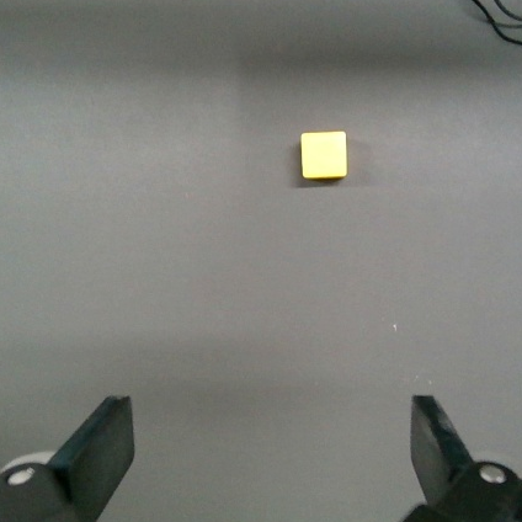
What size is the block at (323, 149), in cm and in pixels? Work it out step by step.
Real size ≈ 5.2 cm
Opposite edges: (323, 132), (323, 179)
Apparent size = 179 - 132 = 47 px
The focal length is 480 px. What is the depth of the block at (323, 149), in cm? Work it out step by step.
Distance = focal length · real size / apparent size = 480 · 5.2 / 47 = 53.1 cm
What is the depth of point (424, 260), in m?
0.591
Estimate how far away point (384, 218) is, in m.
0.589
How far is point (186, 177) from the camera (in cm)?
60.1
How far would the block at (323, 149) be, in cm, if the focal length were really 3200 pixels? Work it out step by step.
Distance = focal length · real size / apparent size = 3200 · 5.2 / 47 = 354.0 cm
